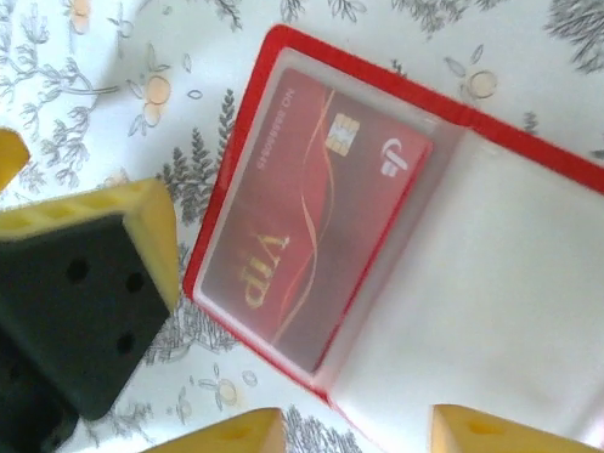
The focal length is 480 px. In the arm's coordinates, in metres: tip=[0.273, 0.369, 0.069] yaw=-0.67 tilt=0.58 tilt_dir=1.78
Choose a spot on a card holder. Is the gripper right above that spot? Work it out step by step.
Card holder: pixel (531, 322)
Where the gripper would land: (442, 348)
Gap right in the picture ≈ 0.026 m
Gap up in the picture ≈ 0.010 m
Picture right, in the arm's axes = (cos(yaw), sin(yaw)) = (cos(-0.67), sin(-0.67)) = (0.784, -0.621)
Picture up, in the arm's axes = (-sin(yaw), cos(yaw)) = (0.621, 0.784)
Move = gap right · picture right + gap up · picture up = 0.026 · (0.784, -0.621) + 0.010 · (0.621, 0.784) = (0.027, -0.008) m
New position = tip + move = (0.273, 0.369) + (0.027, -0.008) = (0.300, 0.361) m
Length of the move = √(0.027² + (-0.008)²) = 0.028 m
Lined up (within 0.02 m)? 0.028 ≥ 0.02, so no
